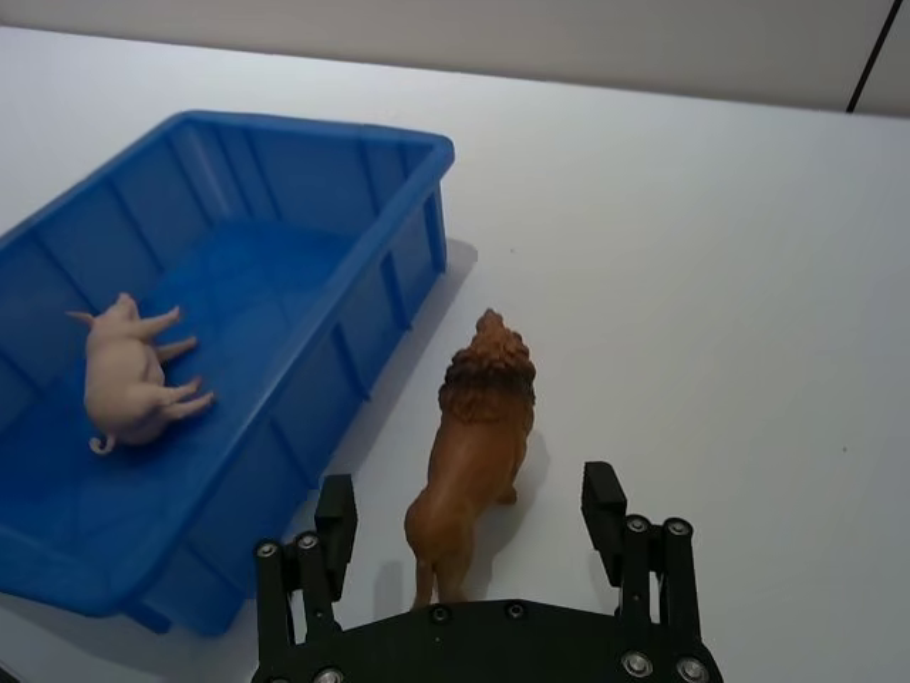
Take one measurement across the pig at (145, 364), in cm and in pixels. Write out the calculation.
Actual span ≈ 5.5 cm
Opposite edges: (84, 384), (189, 351)
Span in the image = √((189 − 84)² + (384 − 351)²) = 110 px
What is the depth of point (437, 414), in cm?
25.7
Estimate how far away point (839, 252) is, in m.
0.30
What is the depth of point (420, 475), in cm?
23.6
